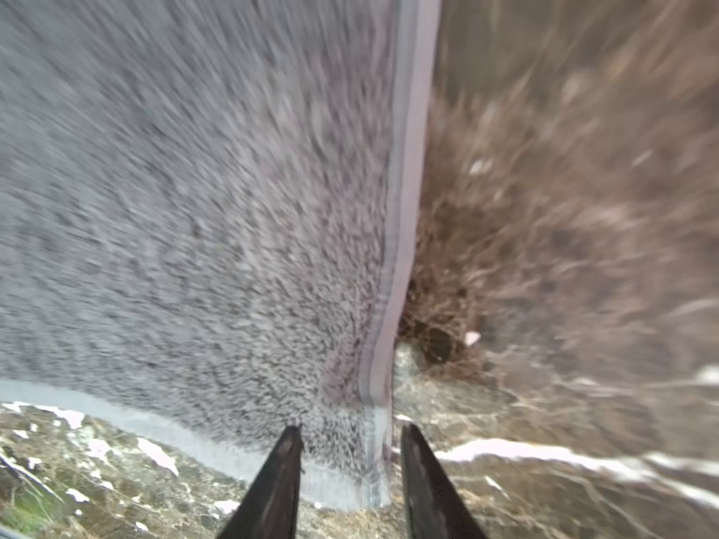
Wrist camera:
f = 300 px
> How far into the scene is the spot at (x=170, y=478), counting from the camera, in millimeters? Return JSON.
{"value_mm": 173}
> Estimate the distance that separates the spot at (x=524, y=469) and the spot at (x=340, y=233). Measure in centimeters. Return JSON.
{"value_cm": 10.7}
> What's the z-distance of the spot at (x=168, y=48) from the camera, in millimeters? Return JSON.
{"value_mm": 75}
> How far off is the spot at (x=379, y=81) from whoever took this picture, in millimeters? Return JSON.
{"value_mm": 81}
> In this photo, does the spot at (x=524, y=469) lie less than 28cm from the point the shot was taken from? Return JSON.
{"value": true}
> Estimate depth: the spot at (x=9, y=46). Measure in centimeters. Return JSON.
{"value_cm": 7.7}
